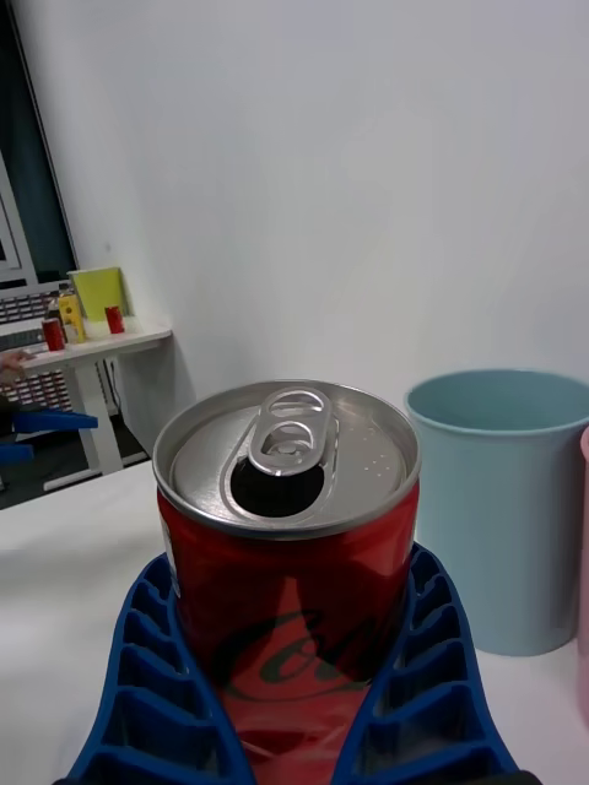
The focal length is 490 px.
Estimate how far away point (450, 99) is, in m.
0.497
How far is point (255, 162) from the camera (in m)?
0.874
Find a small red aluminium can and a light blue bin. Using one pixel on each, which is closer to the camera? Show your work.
Small red aluminium can: at (52, 331), depth ≈ 149.9 cm
Light blue bin: at (502, 478), depth ≈ 36.7 cm
Depths: 36.7 < 149.9
Closer to the camera: light blue bin
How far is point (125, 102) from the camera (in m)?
1.435
